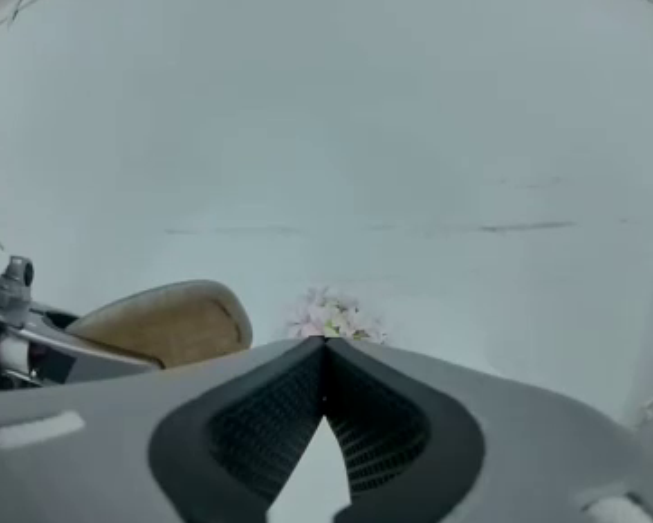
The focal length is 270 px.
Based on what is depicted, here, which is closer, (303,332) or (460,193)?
(303,332)

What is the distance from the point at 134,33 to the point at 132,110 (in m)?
0.266

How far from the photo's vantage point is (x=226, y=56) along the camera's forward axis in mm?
514

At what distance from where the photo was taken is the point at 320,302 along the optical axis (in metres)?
0.560

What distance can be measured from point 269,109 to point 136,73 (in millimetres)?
410

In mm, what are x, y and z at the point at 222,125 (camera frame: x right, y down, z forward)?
(-234, -297, 534)

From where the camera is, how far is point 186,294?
192 mm

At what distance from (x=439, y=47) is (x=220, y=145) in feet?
1.862

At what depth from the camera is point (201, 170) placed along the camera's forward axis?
1.790 ft

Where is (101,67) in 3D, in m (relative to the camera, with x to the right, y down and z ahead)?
(-0.652, -0.521, 0.517)

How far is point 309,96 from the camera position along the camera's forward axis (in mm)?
521

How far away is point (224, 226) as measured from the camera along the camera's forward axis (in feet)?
1.824

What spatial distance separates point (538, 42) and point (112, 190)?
1.193 metres

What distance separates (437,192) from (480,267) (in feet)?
0.617

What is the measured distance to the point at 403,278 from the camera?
0.552 metres

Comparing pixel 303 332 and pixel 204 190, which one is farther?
pixel 204 190

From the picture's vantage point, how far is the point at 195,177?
548 mm

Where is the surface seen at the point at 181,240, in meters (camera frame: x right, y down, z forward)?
(-0.321, -0.038, 0.562)

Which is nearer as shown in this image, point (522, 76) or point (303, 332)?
point (303, 332)

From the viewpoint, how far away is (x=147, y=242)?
0.565m

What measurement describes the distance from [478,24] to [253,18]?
58.8cm
